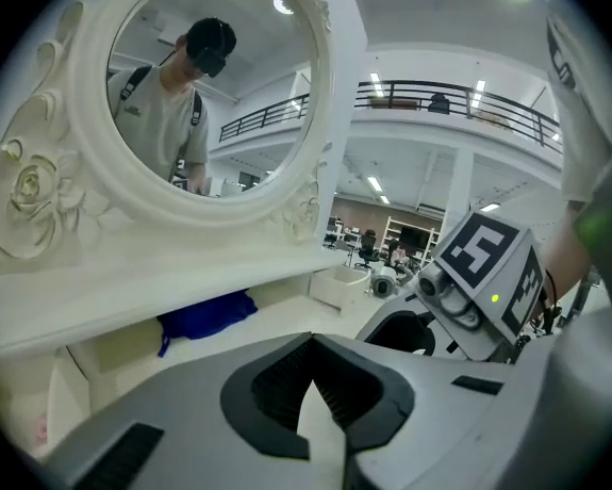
Checking the surface at (x=362, y=141) against the surface at (x=460, y=254), the farther from the camera turns out to be the surface at (x=362, y=141).
The z-distance from the camera to the surface at (x=424, y=133) is 175cm.
The surface at (x=343, y=289) lies at roughly 33cm from the camera.
The camera's distance to the surface at (x=374, y=107) comes out to 227cm.
The surface at (x=172, y=265) lies at roughly 21cm from the camera.
